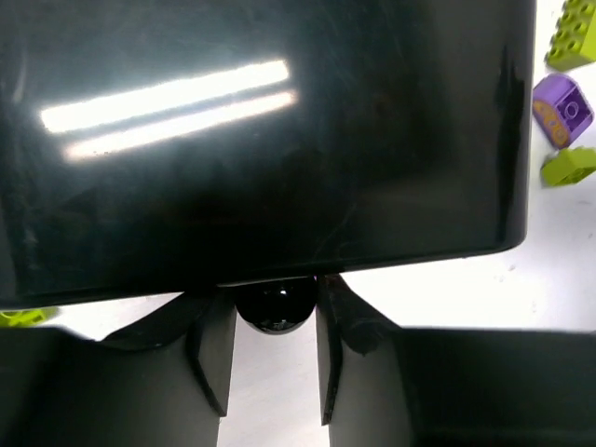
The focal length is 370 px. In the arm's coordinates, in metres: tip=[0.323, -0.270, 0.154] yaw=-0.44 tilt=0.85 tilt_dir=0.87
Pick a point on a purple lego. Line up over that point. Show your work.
Purple lego: at (562, 111)
Where the gripper would land: (277, 268)
Offset right in the picture ≈ 0.283 m
Offset up in the picture ≈ 0.108 m
Picture right, in the arm's axes = (cos(yaw), sin(yaw)) = (cos(-0.44), sin(-0.44)) = (0.905, -0.426)
Picture up, in the arm's axes = (-sin(yaw), cos(yaw)) = (0.426, 0.905)
Move = offset right × picture right + offset up × picture up = 0.283 × (0.905, -0.426) + 0.108 × (0.426, 0.905) = (0.302, -0.023) m
New position = tip + move = (0.323, -0.270) + (0.302, -0.023) = (0.625, -0.293) m
Length of the move = √(0.302² + (-0.023)²) = 0.303 m
Already lined up (within 0.02 m)? 0.303 ≥ 0.02, so no
